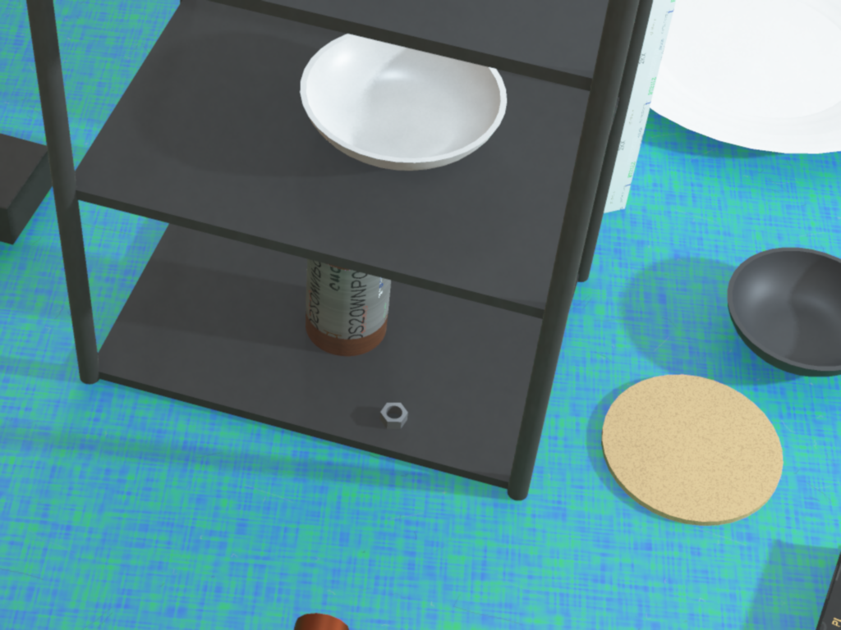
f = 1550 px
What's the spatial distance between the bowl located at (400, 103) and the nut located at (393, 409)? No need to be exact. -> approx. 17 cm
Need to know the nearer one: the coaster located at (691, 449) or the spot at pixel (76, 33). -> the coaster located at (691, 449)
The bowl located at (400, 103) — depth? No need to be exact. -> approx. 79 cm
